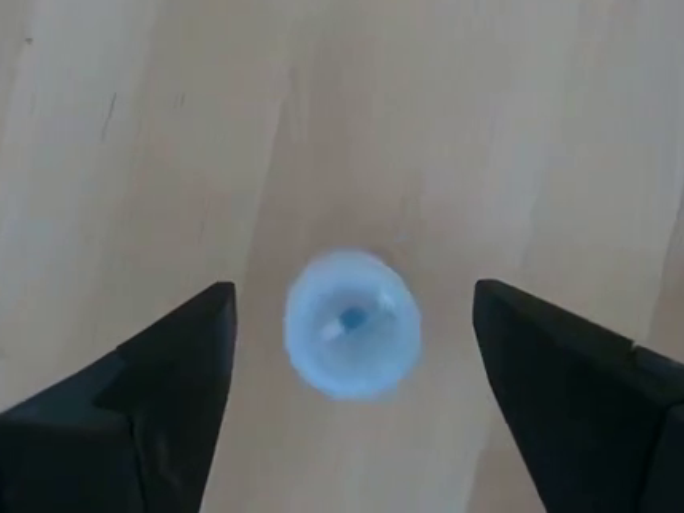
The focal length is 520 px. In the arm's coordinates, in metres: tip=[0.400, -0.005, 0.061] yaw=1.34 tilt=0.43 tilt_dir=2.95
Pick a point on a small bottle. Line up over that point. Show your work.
Small bottle: at (351, 319)
Spot straight below the gripper: (352, 305)
Gap right in the image ~ 0.000 m
Gap up in the image ~ -0.004 m
Image right, in the arm's axes = (cos(yaw), sin(yaw)) = (cos(1.34), sin(1.34)) = (0.229, 0.973)
Image up, in the arm's axes = (-sin(yaw), cos(yaw)) = (-0.973, 0.229)
Move = gap right * image right + gap up * image up = 0.000 * (0.229, 0.973) + (-0.004) * (-0.973, 0.229) = (0.004, -0.001) m
New position = tip + move = (0.400, -0.005) + (0.004, -0.001) = (0.404, -0.006) m
Length of the move = sqrt(0.004**2 + (-0.001)**2) = 0.004 m
Lined up already (within 0.02 m)? 0.004 < 0.02, so yes
